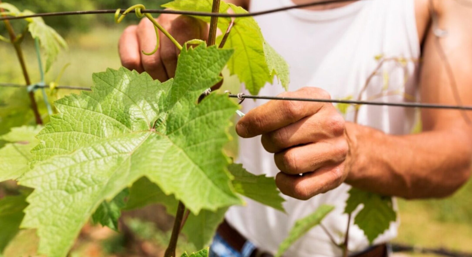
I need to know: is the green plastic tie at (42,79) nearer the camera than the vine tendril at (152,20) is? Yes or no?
no
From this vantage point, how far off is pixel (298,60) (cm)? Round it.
about 94 centimetres
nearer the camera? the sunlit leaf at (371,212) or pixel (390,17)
the sunlit leaf at (371,212)
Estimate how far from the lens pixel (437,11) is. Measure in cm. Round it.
about 89 centimetres
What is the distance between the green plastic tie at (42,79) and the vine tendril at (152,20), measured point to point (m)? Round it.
about 0.25 metres
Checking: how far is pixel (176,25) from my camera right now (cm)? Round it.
about 58 centimetres
